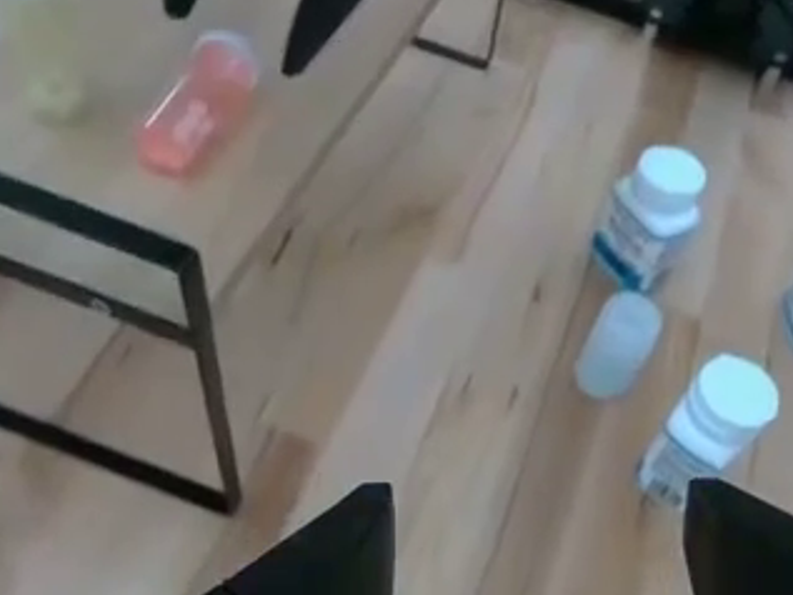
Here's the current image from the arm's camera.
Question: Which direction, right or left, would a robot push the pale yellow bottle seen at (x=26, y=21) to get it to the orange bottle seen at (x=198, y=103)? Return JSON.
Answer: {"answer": "right"}

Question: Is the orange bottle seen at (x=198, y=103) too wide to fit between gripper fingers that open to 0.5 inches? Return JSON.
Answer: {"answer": true}

